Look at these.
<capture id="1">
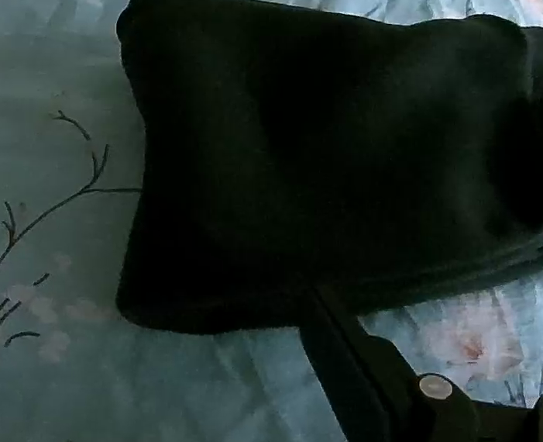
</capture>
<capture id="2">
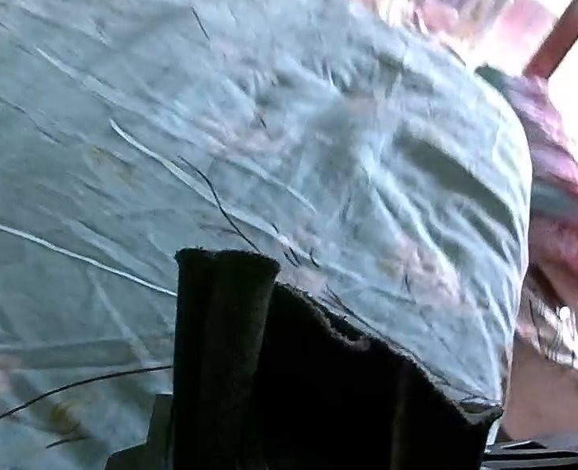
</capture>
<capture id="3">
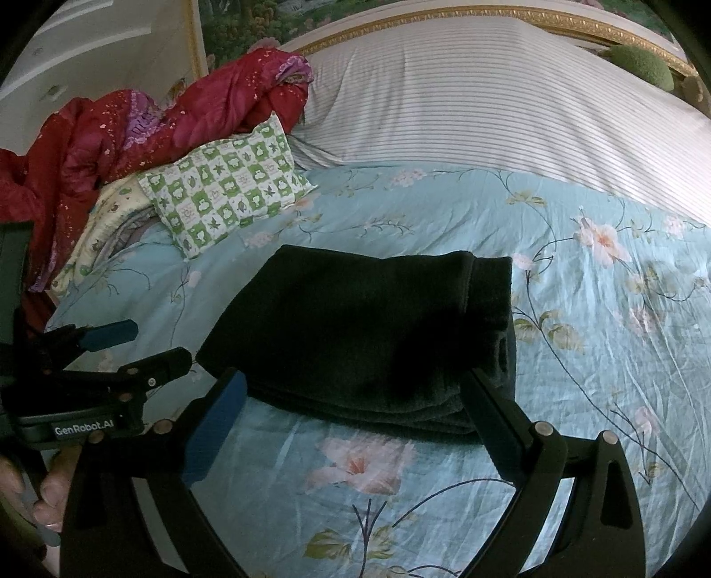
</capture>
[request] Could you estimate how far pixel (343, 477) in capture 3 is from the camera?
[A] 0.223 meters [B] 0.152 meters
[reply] B
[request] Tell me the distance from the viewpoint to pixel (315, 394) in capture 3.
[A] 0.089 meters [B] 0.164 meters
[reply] B
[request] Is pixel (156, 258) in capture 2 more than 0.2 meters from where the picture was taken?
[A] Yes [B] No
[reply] A
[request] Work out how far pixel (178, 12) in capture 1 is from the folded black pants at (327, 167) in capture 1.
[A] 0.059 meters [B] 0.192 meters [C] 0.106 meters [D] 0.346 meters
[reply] C
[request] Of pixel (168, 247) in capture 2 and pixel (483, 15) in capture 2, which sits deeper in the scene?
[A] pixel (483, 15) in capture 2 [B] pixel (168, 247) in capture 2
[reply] A
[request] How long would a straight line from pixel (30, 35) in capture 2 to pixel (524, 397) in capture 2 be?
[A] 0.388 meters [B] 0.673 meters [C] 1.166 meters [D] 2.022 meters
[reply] C
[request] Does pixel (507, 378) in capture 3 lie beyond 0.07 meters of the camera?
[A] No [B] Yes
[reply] B
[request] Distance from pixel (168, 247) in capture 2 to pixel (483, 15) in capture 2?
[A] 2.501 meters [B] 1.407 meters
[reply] A
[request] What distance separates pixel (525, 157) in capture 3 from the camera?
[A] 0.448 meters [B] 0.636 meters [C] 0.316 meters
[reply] A
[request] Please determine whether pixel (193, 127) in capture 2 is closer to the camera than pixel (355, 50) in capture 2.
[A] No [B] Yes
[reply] B
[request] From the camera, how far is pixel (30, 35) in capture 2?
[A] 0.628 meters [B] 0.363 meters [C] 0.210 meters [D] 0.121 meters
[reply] B
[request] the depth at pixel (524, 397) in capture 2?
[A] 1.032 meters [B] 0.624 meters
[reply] A
